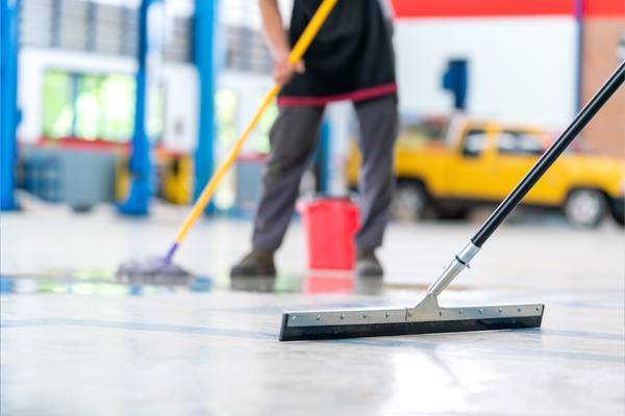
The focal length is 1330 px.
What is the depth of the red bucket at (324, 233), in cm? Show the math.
Endpoints: (327, 197), (327, 269)
Actual span ≈ 31.4 cm
Span in pixels = 269 - 197 = 72 px
Depth = focal length × actual span / span in pixels = 1330 × 31.4 / 72 = 580.0 cm
